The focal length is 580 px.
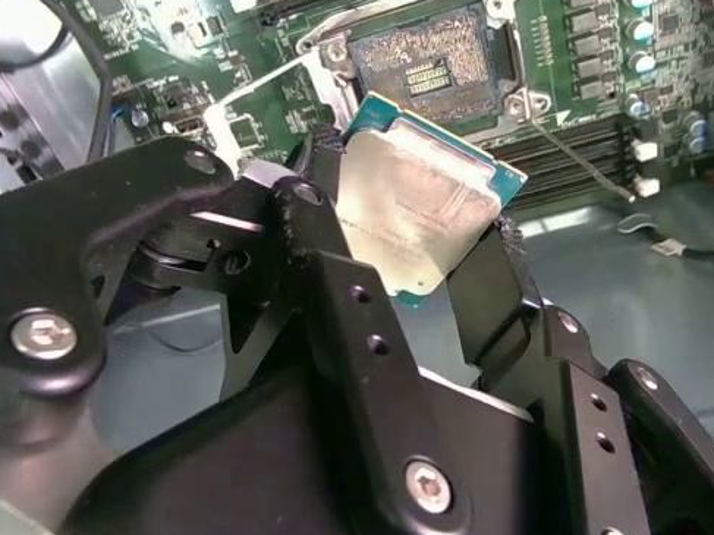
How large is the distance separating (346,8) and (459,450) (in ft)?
0.685

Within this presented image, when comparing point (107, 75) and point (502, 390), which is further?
point (107, 75)

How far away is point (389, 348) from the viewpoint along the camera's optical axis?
0.260ft

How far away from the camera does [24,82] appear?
0.277m

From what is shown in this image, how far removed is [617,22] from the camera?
240mm

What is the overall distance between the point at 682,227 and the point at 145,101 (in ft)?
0.839

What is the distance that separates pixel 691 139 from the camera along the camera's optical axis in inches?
10.43

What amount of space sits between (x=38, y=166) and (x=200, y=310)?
0.114 meters

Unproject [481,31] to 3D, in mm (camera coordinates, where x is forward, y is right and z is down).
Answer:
(240, 53, -100)

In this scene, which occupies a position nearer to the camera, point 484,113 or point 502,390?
point 502,390

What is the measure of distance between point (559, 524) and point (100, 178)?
3.09 inches

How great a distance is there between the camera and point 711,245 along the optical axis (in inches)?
9.84

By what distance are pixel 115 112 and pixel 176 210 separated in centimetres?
20.5

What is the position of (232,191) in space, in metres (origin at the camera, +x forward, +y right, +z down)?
(0.109, -0.023, -0.014)

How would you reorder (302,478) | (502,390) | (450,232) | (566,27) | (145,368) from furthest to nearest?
(145,368) → (566,27) → (450,232) → (502,390) → (302,478)

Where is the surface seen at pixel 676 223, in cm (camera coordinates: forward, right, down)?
(26.8, 15.0, -2.1)

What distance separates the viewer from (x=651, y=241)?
0.270 meters

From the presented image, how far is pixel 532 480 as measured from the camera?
0.268 ft

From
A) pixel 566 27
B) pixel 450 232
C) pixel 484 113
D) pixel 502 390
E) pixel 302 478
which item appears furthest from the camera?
pixel 484 113

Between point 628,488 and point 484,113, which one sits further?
point 484,113

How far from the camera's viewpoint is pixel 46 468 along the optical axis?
0.196 feet

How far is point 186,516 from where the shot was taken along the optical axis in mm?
56

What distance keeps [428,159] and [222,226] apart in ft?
0.185
